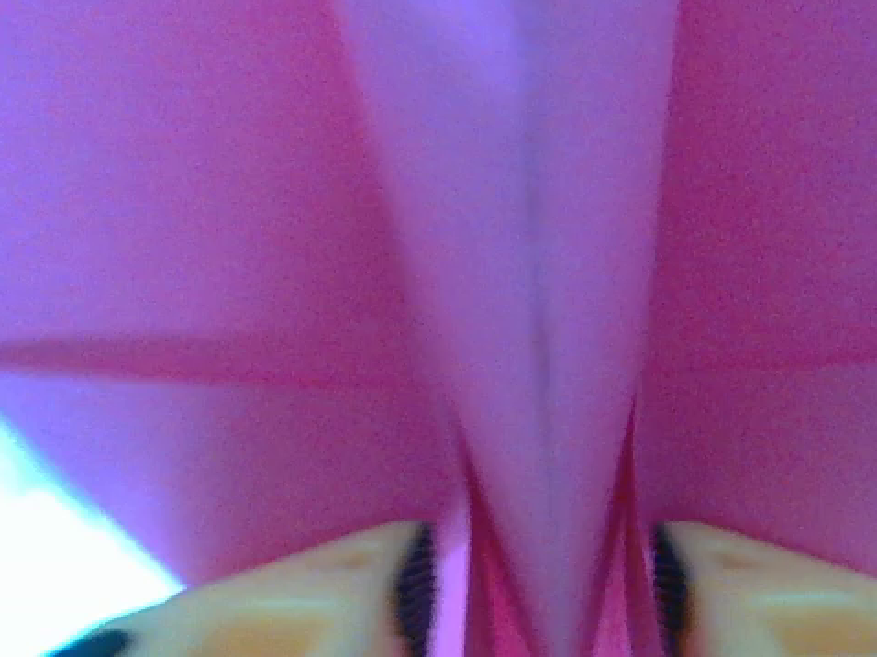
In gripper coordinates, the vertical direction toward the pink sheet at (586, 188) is up.
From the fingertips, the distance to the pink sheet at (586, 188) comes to 5 centimeters.
